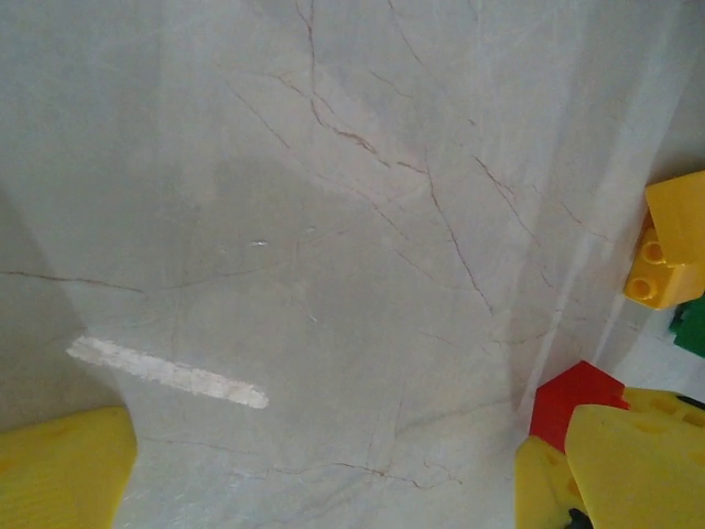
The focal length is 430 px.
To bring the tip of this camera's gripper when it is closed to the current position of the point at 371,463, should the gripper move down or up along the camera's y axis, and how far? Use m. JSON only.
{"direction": "down", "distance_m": 0.030}

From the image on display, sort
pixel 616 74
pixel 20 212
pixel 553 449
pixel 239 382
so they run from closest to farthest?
pixel 20 212 → pixel 239 382 → pixel 616 74 → pixel 553 449

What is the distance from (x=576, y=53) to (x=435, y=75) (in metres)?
0.05

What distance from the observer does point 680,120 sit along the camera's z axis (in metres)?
0.16

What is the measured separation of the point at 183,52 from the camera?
0.07 m

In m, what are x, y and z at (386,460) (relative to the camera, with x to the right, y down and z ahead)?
(0.014, 0.066, 0.146)

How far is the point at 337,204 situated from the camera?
99 millimetres

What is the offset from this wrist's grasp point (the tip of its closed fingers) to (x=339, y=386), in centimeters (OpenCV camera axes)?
(-0.3, -0.1, 2.9)

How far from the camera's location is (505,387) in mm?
168

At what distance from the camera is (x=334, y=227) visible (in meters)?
0.10

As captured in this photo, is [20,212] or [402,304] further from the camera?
[402,304]

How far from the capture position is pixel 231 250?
9.0 centimetres

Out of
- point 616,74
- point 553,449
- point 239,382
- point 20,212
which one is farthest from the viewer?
point 553,449

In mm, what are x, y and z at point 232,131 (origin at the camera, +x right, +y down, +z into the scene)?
(-21, -25, 81)

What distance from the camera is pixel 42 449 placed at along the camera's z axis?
0.07m

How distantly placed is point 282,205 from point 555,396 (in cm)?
14.8

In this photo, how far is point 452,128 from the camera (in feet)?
0.35

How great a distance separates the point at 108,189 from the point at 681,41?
0.17 metres

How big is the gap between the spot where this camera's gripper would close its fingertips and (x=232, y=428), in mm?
34

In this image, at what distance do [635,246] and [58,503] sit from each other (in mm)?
203

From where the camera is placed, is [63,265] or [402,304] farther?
[402,304]

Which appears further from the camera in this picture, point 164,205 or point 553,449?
point 553,449

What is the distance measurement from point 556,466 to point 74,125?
182 mm

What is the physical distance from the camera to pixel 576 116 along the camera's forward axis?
128 mm

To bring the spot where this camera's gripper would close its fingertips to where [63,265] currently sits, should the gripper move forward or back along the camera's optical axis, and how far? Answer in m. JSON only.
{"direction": "back", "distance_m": 0.017}

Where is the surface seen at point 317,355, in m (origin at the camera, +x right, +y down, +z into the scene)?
(-0.007, 0.023, 0.113)

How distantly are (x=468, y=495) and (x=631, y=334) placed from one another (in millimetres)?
111
